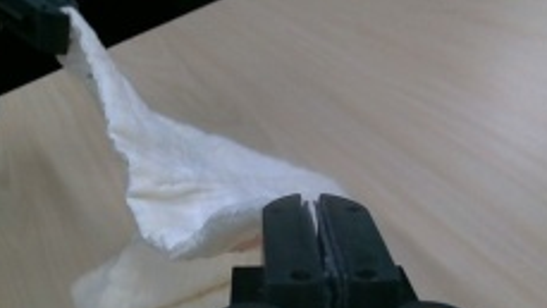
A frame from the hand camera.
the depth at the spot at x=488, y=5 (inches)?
In camera coordinates, the spot at x=488, y=5 has a depth of 19.4 in.
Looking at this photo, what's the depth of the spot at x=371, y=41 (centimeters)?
In this image, the depth of the spot at x=371, y=41 is roughly 48.1 cm.
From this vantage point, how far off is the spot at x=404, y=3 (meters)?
From where the picture was taken, the spot at x=404, y=3 is about 0.529 m away.
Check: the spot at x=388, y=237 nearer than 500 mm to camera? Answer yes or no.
yes
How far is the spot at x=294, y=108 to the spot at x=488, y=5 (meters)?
The spot at x=294, y=108 and the spot at x=488, y=5 are 0.217 m apart.
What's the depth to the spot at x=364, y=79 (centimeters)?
The distance between the lens and the spot at x=364, y=79 is 43.5 cm.
